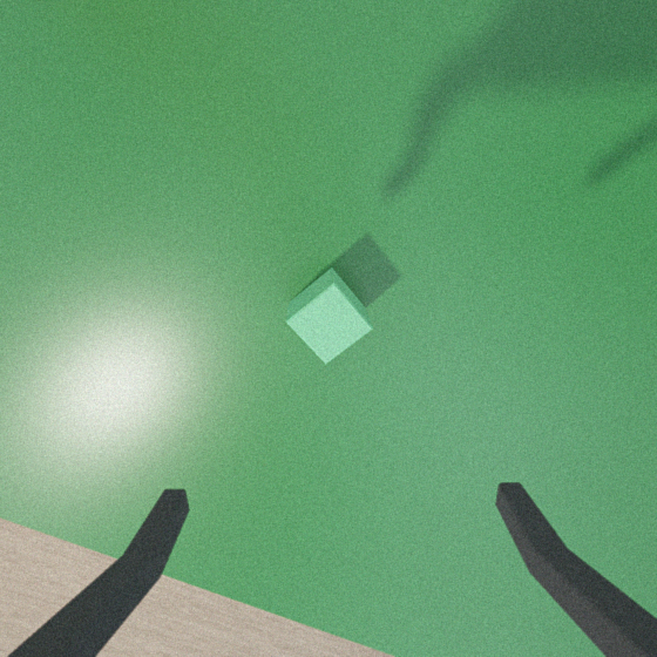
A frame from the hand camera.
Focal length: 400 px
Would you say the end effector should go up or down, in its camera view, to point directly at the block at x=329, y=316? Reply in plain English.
For pointing at the block at x=329, y=316, the required shift in the wrist image is up.
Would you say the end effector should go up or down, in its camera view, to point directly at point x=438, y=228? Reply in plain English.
For pointing at point x=438, y=228, the required shift in the wrist image is up.
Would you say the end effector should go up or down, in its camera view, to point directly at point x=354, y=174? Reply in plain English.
For pointing at point x=354, y=174, the required shift in the wrist image is up.
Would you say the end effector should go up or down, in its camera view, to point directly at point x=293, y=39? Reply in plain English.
For pointing at point x=293, y=39, the required shift in the wrist image is up.
